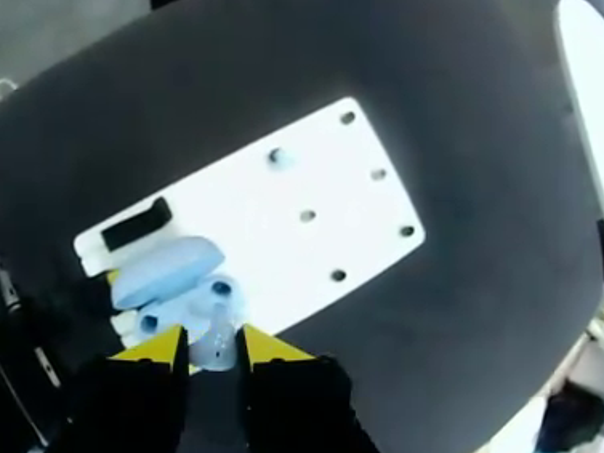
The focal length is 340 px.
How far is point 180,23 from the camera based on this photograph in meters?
0.286

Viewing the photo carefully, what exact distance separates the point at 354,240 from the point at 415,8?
29.9 centimetres

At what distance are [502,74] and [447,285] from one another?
28.5cm

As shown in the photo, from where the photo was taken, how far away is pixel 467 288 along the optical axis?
33.7 cm

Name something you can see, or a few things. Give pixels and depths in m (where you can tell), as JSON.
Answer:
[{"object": "open case", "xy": [162, 268], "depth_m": 0.116}, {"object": "earbud", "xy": [212, 343]}]

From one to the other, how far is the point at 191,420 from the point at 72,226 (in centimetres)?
21.4

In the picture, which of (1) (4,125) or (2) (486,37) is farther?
(2) (486,37)

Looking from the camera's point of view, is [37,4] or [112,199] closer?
[112,199]

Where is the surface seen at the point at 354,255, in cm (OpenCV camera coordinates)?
(4.8, 2.6, 30.4)

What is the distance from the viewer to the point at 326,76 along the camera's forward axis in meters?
0.314

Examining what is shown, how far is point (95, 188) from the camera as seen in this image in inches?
10.30

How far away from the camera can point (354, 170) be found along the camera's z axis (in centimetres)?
30.7

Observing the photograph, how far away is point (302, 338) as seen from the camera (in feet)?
0.976

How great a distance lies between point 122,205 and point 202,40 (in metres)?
0.181

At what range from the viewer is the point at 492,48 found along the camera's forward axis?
365 mm

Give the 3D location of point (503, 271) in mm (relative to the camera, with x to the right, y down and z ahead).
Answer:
(243, 55, 349)

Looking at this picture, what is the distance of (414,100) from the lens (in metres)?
0.334

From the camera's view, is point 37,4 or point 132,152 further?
point 37,4
